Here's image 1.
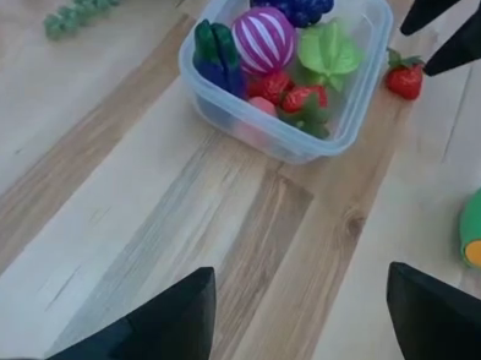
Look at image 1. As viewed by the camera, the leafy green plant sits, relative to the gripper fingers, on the right.
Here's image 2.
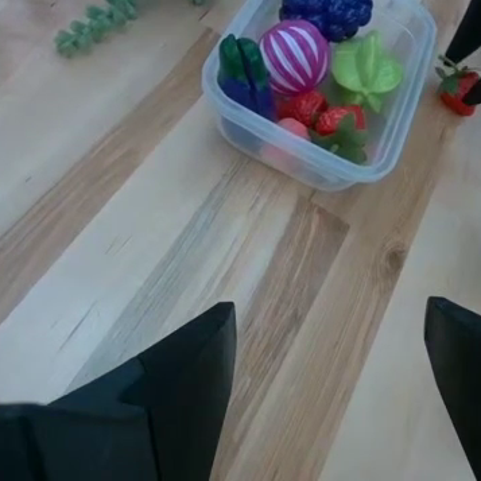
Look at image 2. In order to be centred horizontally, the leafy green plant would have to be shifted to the left.
